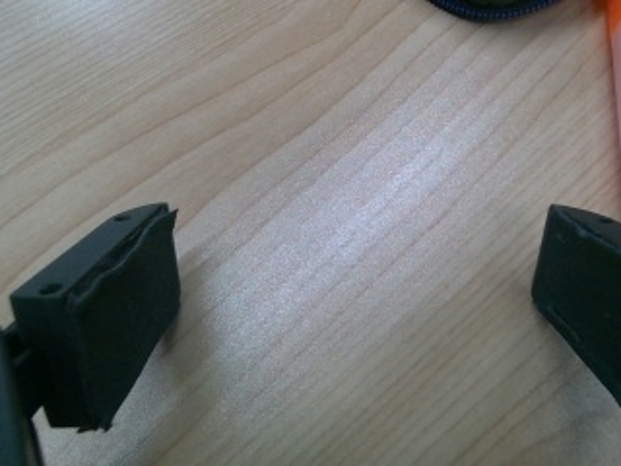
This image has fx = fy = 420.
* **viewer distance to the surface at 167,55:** 134 millimeters
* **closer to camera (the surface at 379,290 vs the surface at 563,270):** The surface at 563,270
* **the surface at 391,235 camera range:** 107 millimeters
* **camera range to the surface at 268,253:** 106 millimeters
